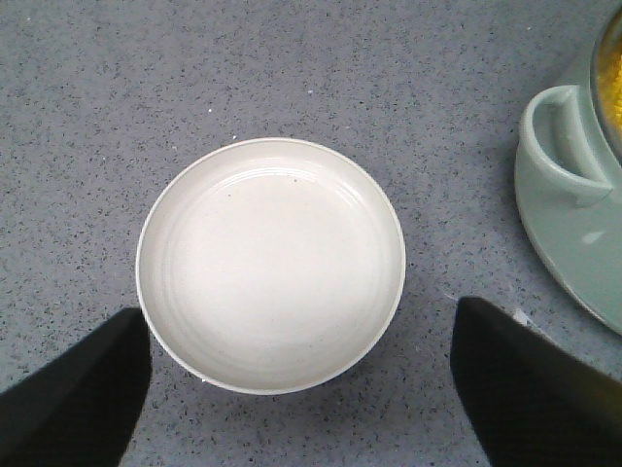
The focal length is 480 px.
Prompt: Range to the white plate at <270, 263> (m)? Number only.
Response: 0.368

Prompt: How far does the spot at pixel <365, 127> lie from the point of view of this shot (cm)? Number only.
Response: 43.1

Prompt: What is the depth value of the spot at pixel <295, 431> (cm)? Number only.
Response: 32.5

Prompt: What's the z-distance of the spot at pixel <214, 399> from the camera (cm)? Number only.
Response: 33.5

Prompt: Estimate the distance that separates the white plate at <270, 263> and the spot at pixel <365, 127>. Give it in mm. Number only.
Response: 154

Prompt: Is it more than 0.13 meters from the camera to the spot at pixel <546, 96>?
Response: yes

